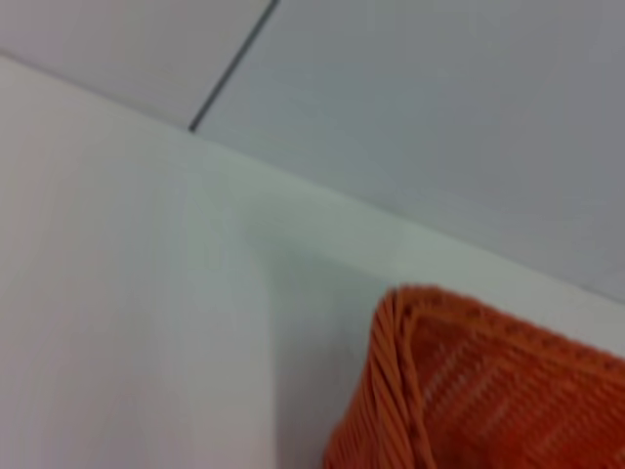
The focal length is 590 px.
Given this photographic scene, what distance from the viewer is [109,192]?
0.952 ft

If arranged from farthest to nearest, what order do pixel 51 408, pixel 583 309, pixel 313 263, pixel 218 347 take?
pixel 583 309, pixel 313 263, pixel 218 347, pixel 51 408

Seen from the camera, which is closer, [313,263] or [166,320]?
[166,320]

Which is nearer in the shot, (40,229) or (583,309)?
(40,229)

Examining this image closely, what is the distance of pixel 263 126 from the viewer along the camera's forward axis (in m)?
0.353

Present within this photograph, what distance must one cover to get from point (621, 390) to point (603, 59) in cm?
18.2

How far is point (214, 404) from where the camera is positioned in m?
0.261

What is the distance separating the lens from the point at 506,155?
39.7 cm

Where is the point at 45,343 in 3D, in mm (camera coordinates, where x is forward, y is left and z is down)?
(232, 100, 41)

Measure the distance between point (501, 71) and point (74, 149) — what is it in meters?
0.232

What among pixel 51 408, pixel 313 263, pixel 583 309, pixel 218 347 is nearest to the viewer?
pixel 51 408

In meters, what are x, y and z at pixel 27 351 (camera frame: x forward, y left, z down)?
(0.226, 0.105, 0.043)

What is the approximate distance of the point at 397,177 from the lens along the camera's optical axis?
405 millimetres

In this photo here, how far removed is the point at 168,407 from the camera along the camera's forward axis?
24.7 cm

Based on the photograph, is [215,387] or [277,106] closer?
[215,387]

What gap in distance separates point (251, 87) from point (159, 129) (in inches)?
2.26

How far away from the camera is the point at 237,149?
1.203 feet

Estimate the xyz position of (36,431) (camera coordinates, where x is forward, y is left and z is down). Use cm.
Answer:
(21.2, 9.5, 6.9)

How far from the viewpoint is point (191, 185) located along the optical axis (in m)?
0.327

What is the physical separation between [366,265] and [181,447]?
179mm

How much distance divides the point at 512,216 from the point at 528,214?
0.012 metres

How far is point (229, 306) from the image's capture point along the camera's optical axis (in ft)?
0.971

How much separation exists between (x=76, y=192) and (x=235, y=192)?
0.094 metres
